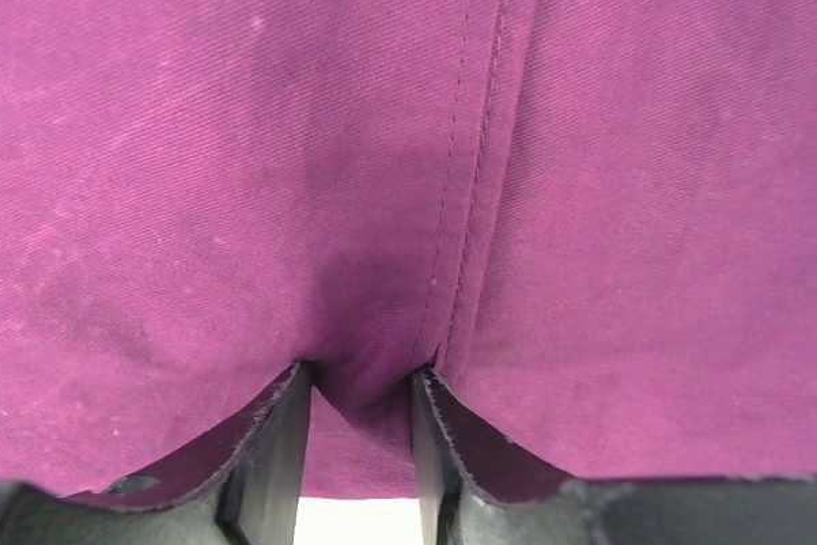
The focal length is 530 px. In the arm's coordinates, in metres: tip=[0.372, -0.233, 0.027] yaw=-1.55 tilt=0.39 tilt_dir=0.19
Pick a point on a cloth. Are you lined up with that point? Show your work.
Cloth: at (519, 170)
Going straight down, the gripper lands at: (361, 367)
Gap right in the image ≈ 0.036 m
Gap up in the image ≈ 0.059 m
Image right, in the arm's axes = (cos(yaw), sin(yaw)) = (cos(-1.55), sin(-1.55)) = (0.021, -1.000)
Image up, in the arm's axes = (-sin(yaw), cos(yaw)) = (1.000, 0.021)
Move = gap right · image right + gap up · image up = 0.036 · (0.021, -1.000) + 0.059 · (1.000, 0.021) = (0.060, -0.035) m
New position = tip + move = (0.372, -0.233) + (0.060, -0.035) = (0.432, -0.268) m
Distance to move = √(0.060² + (-0.035)²) = 0.069 m
Lined up (within 0.02 m)? 0.069 ≥ 0.02, so no
